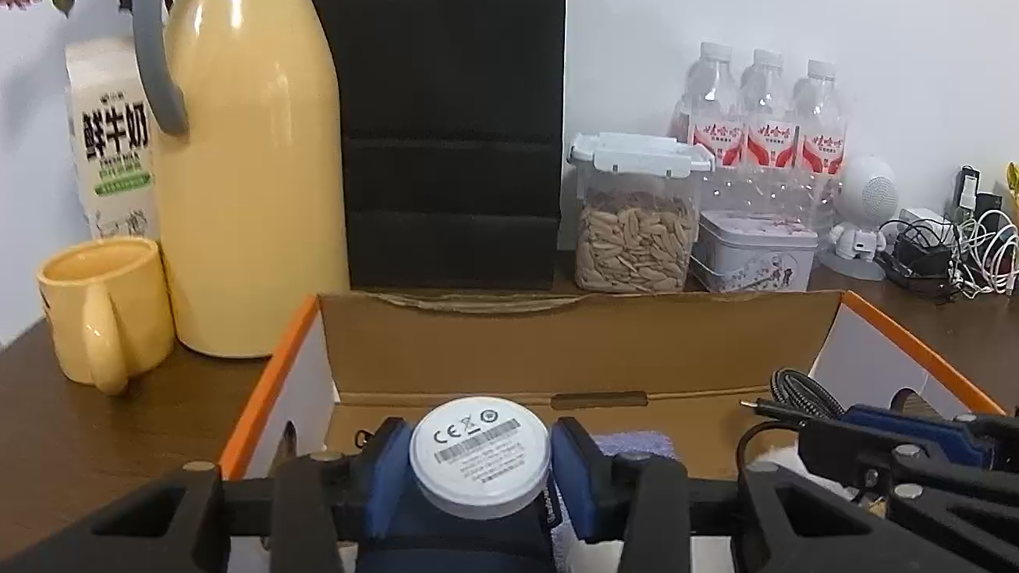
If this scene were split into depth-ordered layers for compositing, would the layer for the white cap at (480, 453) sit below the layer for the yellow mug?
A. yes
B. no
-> B. no
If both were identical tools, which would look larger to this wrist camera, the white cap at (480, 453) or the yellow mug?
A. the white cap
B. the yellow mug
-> A. the white cap
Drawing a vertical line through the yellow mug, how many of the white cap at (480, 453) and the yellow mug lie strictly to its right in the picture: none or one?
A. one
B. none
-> A. one
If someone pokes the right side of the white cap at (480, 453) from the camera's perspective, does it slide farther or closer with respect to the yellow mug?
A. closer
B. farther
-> A. closer
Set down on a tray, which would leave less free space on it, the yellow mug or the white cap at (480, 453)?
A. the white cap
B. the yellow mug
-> B. the yellow mug
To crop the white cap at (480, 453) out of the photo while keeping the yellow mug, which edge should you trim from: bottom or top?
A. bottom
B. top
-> A. bottom
